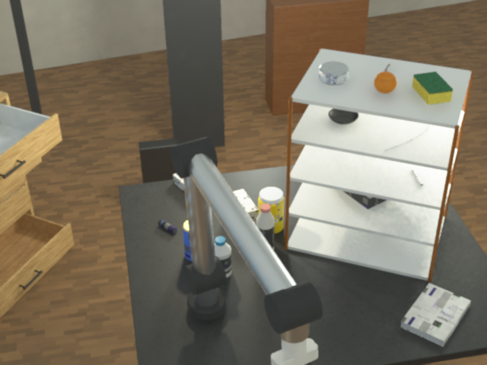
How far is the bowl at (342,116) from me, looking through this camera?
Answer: 2.25 meters
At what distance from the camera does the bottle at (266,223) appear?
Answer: 2.32 meters
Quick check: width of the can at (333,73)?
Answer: 0.08 meters
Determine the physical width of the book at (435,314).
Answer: 0.13 meters
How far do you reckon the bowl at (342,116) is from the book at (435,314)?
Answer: 0.62 meters
